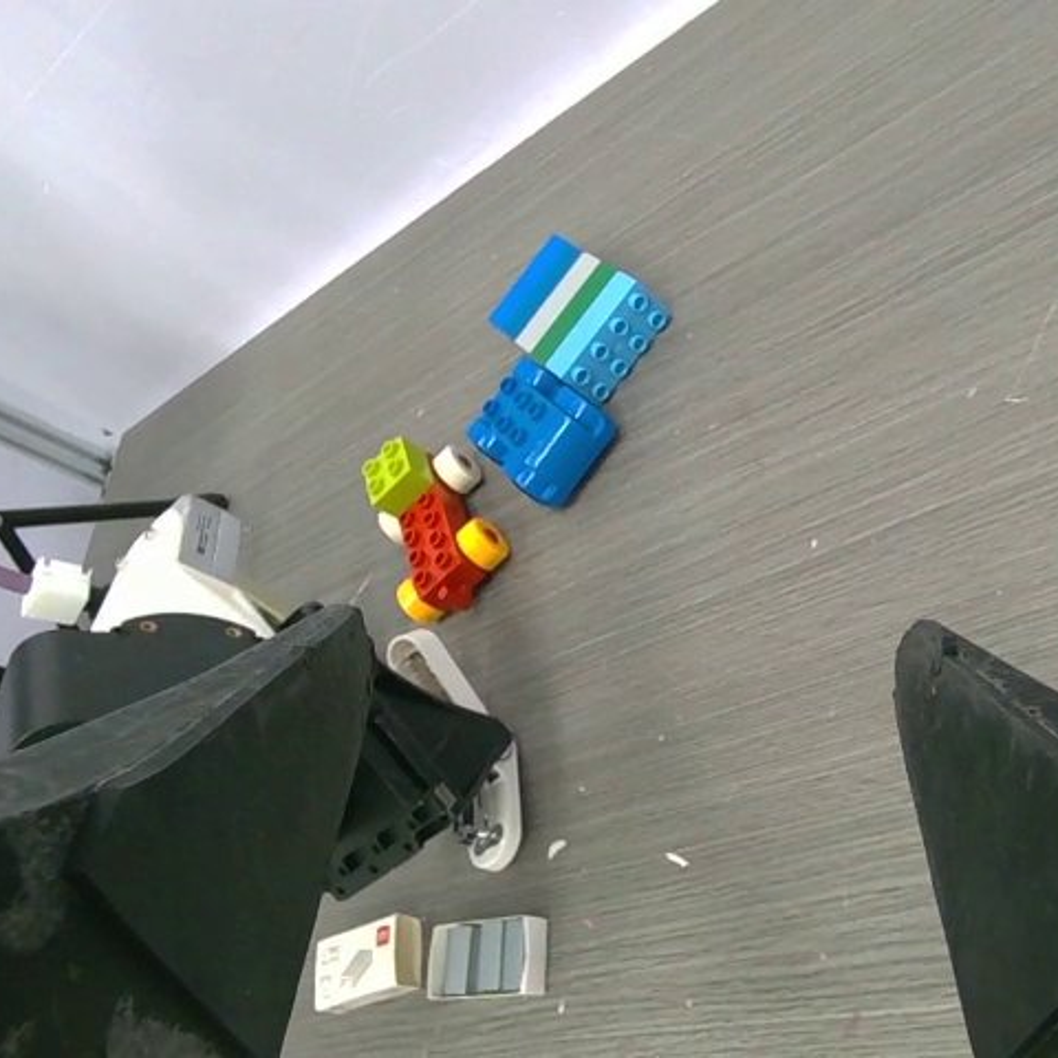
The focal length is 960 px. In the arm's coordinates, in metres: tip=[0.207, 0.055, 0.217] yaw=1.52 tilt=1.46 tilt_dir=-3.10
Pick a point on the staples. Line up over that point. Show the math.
Staples: at (486, 957)
Where the gripper would land: (1055, 867)
Gap right in the picture ≈ -0.229 m
Gap up in the picture ≈ -0.011 m
Picture right, in the arm's axes = (cos(yaw), sin(yaw)) = (cos(1.52), sin(1.52)) = (0.051, 0.999)
Picture up, in the arm's axes = (-sin(yaw), cos(yaw)) = (-0.999, 0.051)
Move = gap right × picture right + gap up × picture up = -0.229 × (0.051, 0.999) + (-0.011) × (-0.999, 0.051) = (-0.001, -0.229) m
Target = tip + move = (0.207, 0.055) + (-0.001, -0.229) = (0.206, -0.174) m
Distance to move = √((-0.001)² + (-0.229)²) = 0.229 m
Already lined up (within 0.02 m)? 0.229 ≥ 0.02, so no
